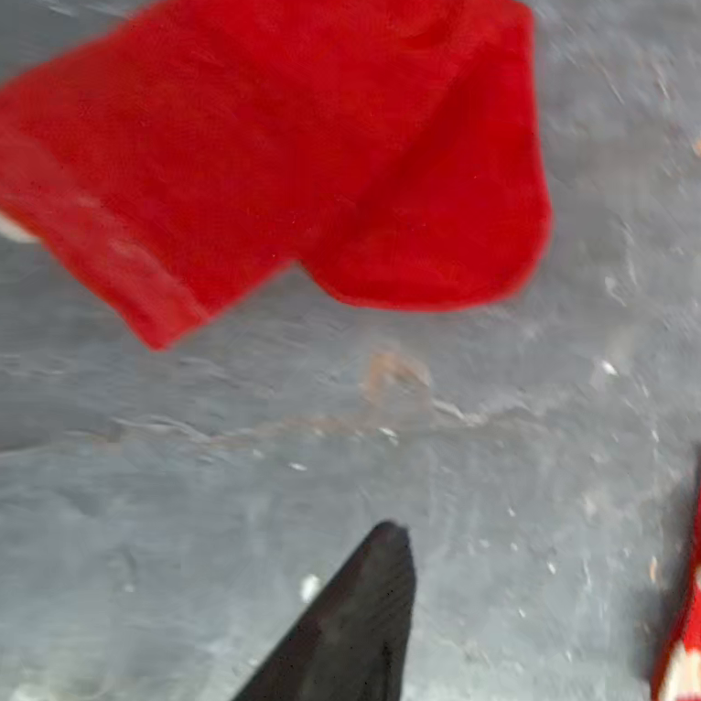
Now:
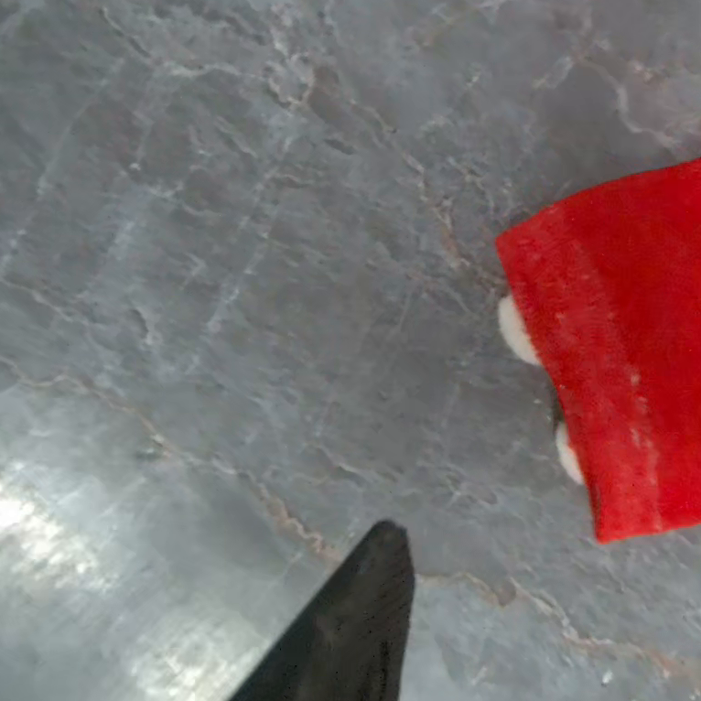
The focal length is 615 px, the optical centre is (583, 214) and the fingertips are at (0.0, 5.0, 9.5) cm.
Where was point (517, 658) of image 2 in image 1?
[151, 476]
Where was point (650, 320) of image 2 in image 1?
[95, 152]
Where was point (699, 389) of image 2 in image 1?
[163, 185]
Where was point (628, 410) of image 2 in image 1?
[99, 229]
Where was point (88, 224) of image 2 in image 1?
out of view
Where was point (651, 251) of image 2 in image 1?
[81, 98]
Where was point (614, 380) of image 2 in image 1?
[73, 211]
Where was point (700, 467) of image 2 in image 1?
[206, 248]
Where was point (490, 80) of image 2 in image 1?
out of view
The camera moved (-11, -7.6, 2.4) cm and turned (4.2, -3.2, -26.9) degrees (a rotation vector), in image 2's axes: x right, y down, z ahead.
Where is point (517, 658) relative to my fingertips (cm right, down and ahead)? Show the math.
Same point in image 1: (151, 476)
Lens distortion: small
With the camera's turn undone = (151, 476) rotated by (-4.2, 3.2, 26.9) degrees = (112, 302)
Shift in x = 112 - 517 = -405 px
Pixels from centre = 112 - 583 = -471 px
Depth = (focal length × move right - pixels from centre × move ahead) / shift = (615 × (-11) - (-471) × 2.4) / (-405) = (-6765 - (-1130.4)) / (-405) = -5634.6 / (-405) = 13.9 cm
Right of the camera ≈ -1.5 cm
Down from the camera ≈ 9.4 cm
From the fingertips = (right, down, depth) - fingertips = (-1.5, 9.4, 13.9) - (0.0, 5.0, 9.5) = (-1.5, 4.4, 4.4) cm
Is that point where the fingertips would close? no
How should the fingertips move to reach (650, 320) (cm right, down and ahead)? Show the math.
Same point in image 1: (95, 152)
Lens distortion: small
With the camera's turn undone = (95, 152) rotated by (-4.2, 3.2, 26.9) degrees = (220, 3)
Shift in x = 220 - 650 = -430 px
Pixels from centre = 220 - 583 = -363 px
Depth = (focal length × move right - pixels from centre × move ahead) / shift = (615 × (-11) - (-363) × 2.4) / (-430) = (-6765 - (-871.2)) / (-430) = -5893.8 / (-430) = 13.7 cm
Right of the camera ≈ 1.5 cm
Down from the camera ≈ 2.2 cm
From the fingertips = (right, down, depth) - fingertips = (1.5, 2.2, 13.7) - (0.0, 5.0, 9.5) = (1.5, -2.8, 4.2) cm
Is that point where the fingertips would close? no
